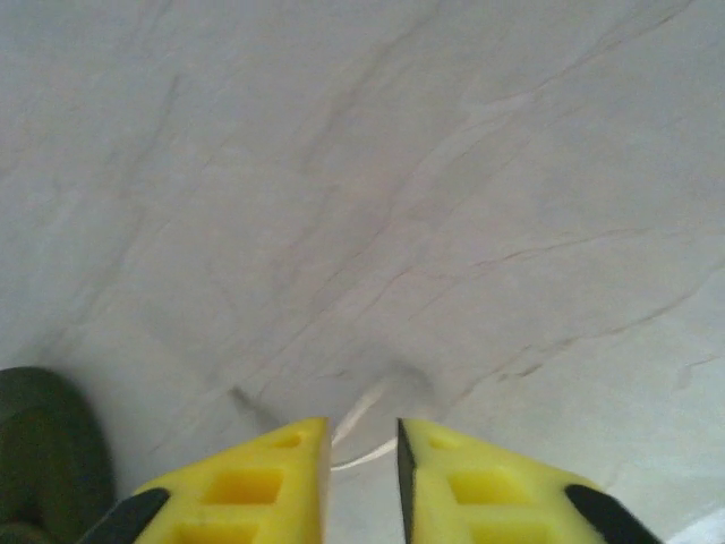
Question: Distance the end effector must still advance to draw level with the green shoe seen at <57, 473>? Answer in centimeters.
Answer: 10.1

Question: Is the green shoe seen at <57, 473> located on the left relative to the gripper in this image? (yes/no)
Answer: Yes

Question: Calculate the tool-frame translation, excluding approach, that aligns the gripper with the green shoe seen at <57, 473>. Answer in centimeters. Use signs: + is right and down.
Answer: [-16.7, 13.4]

